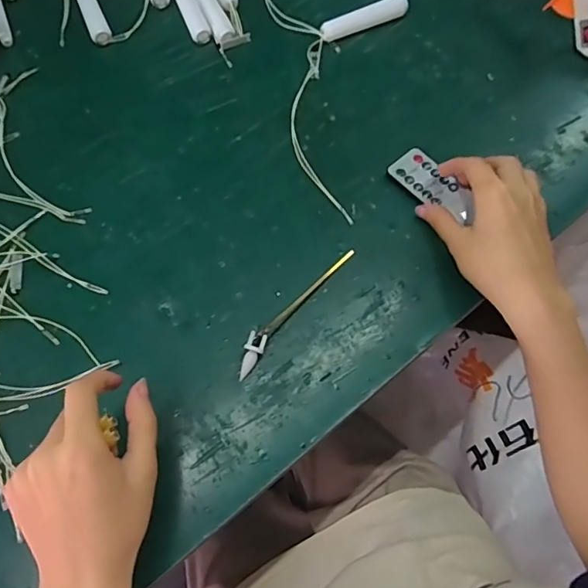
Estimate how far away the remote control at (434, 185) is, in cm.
43.3
